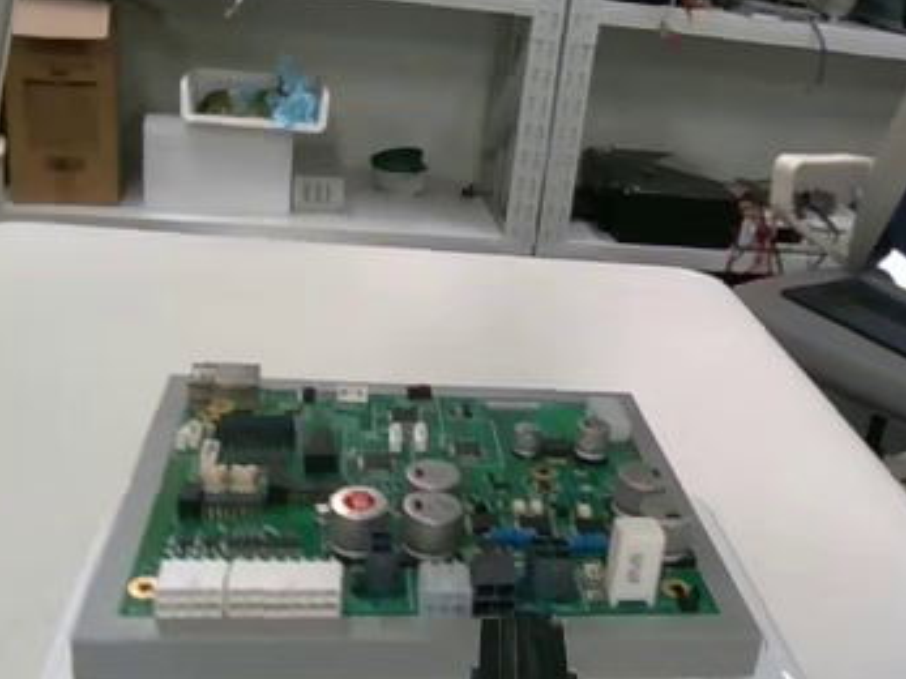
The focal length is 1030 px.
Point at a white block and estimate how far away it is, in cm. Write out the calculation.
Pixel: (635, 554)
Endpoints: (635, 518), (635, 601)
Size in the image = 601 - 518 = 83 px
True size ≈ 2.5 cm
Distance from the camera = focal length · true size / size in the image = 1030 · 2.5 / 83 = 31.0 cm
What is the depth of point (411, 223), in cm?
297.6
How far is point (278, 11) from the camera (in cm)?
291.0
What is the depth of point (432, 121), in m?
3.174
